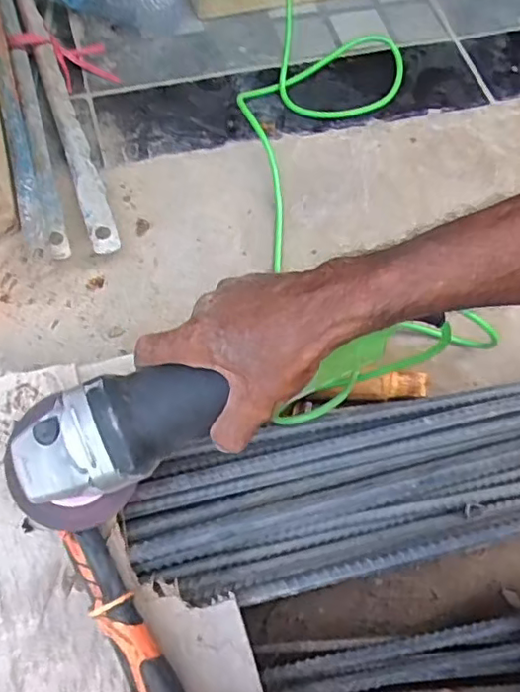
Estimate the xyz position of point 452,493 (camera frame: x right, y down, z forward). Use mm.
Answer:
(177, 136, 568)

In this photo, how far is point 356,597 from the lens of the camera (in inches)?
23.82

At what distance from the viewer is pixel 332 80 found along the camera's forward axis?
0.76 meters

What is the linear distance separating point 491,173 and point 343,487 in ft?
1.50

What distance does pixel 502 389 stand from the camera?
0.59 meters

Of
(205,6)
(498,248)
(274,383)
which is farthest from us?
(205,6)

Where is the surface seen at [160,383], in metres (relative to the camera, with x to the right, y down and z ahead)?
(-0.064, 0.024, 0.390)

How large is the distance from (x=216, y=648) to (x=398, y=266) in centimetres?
31.8

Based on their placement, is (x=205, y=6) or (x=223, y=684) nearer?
(x=223, y=684)

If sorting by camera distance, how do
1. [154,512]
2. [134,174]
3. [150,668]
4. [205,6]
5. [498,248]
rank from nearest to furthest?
[498,248]
[150,668]
[154,512]
[134,174]
[205,6]

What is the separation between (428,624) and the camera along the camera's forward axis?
1.980ft

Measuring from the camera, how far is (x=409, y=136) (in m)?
0.75

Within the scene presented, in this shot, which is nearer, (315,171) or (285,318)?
(285,318)

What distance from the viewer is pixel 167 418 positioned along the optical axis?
38.6 centimetres

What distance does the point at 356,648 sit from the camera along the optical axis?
540mm

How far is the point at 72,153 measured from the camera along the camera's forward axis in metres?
0.65

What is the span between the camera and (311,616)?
595 mm

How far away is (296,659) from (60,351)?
368 mm

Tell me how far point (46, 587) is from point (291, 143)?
0.53 metres

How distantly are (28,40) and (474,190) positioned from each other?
0.57 m

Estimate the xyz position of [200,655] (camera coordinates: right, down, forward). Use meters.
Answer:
(-0.045, 0.230, 0.457)

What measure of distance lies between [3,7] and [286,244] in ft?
1.49

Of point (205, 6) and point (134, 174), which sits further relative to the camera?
point (205, 6)
